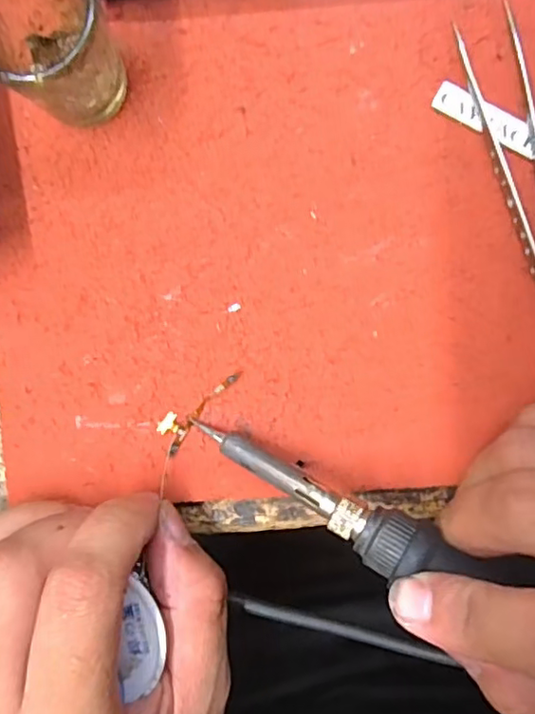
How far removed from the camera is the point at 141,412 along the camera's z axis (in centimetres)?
20.3

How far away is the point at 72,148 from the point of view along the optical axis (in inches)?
7.78

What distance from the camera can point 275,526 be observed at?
209mm

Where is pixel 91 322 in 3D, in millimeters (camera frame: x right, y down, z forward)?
(-58, -11, 201)

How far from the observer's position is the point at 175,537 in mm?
188

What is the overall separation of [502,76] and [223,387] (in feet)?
0.439

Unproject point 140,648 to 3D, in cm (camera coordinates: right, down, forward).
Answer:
(-3.9, 9.0, 18.1)

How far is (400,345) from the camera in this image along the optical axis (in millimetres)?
200

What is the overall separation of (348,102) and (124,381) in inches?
4.58

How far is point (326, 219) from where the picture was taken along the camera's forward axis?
0.649ft

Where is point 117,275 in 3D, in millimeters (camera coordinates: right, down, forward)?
(-50, -27, 200)

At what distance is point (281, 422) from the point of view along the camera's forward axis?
20.2cm

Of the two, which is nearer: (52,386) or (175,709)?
(175,709)

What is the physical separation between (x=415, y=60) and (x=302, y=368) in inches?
4.09

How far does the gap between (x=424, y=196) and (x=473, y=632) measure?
13.1cm

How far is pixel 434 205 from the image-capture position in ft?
0.646

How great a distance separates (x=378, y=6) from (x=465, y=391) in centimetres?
12.5

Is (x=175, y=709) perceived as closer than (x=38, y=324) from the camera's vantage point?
Yes

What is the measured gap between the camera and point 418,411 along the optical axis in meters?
0.201

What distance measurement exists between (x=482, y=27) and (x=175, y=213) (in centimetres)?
11.3
